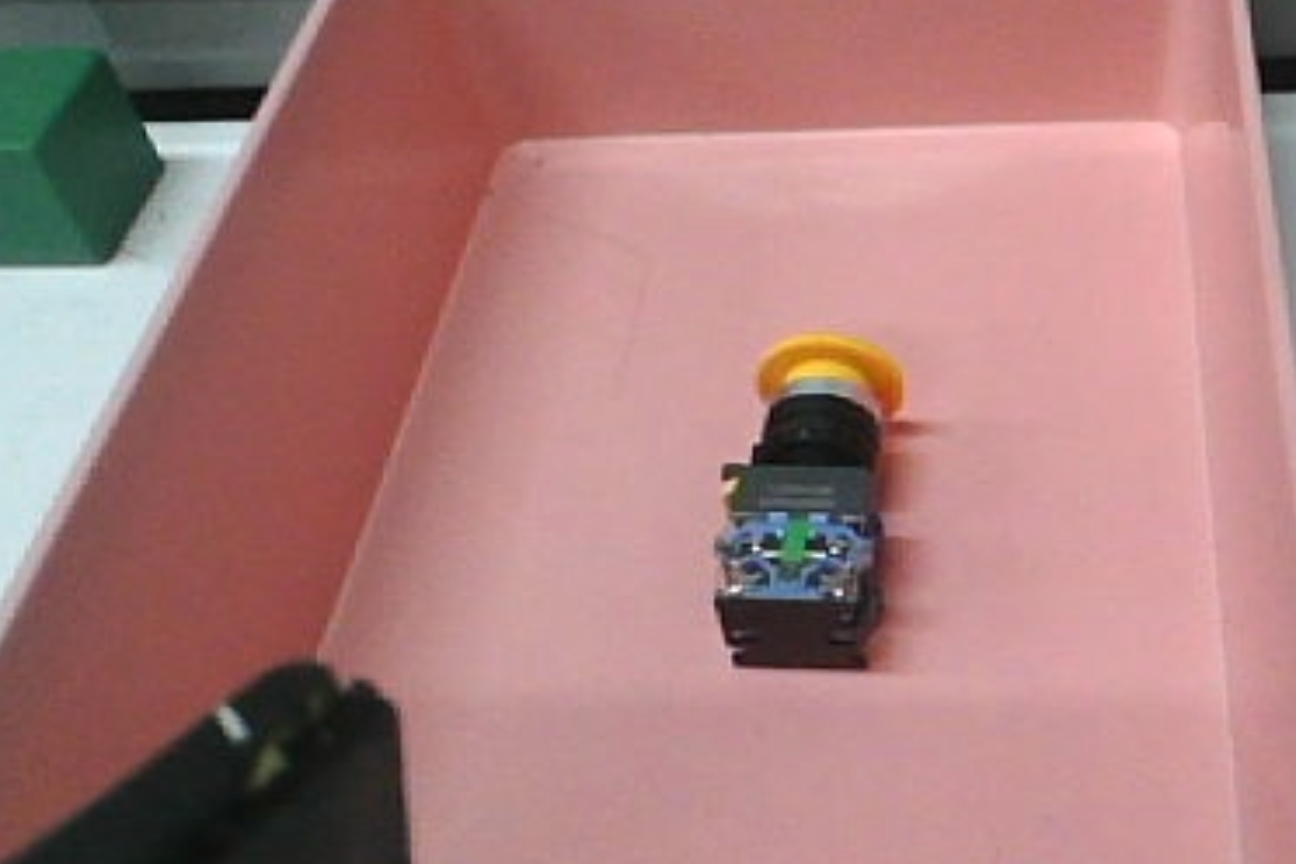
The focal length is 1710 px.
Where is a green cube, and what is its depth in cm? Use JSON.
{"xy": [26, 155], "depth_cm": 49.8}
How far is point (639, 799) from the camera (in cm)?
38.2
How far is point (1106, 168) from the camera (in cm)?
51.8
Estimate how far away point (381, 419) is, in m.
0.456
